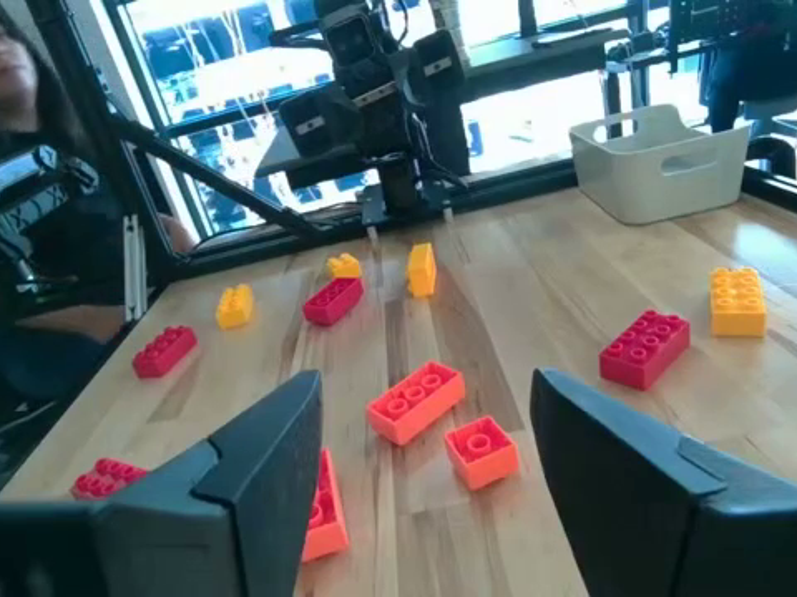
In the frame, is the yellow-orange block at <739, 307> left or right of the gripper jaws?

right

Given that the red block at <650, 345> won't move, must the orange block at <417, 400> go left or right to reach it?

right

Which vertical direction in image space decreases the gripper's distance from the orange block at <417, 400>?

down

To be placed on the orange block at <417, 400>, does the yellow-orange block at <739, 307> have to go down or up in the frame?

down

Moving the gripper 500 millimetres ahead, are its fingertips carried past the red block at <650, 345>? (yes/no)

Yes.

